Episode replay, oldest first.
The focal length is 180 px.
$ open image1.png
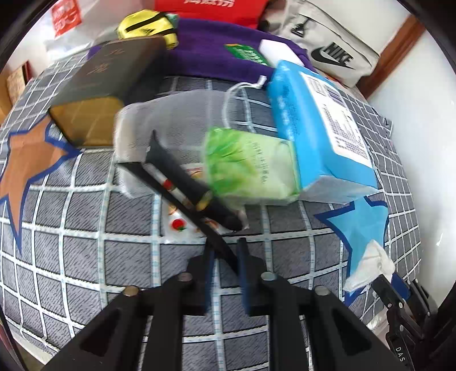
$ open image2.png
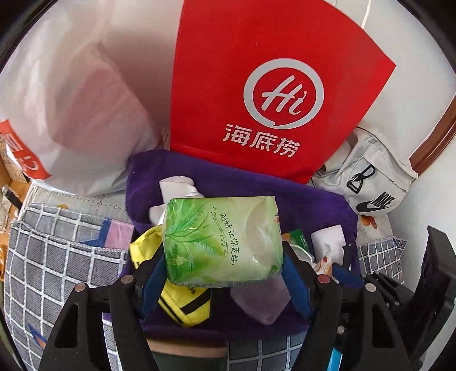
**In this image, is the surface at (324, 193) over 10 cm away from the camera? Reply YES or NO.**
YES

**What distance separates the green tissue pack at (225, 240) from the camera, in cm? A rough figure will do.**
10 cm

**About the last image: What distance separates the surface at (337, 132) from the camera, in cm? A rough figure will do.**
19 cm

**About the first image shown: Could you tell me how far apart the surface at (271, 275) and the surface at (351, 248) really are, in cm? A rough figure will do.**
14 cm

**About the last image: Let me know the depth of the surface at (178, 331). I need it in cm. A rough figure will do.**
12 cm

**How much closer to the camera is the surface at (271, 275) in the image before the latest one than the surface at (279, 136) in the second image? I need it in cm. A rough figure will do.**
13 cm

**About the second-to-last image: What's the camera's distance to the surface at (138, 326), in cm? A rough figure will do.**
5 cm

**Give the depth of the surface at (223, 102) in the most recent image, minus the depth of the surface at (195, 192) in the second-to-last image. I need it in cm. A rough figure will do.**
6 cm

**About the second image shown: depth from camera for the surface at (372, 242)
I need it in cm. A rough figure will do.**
30 cm

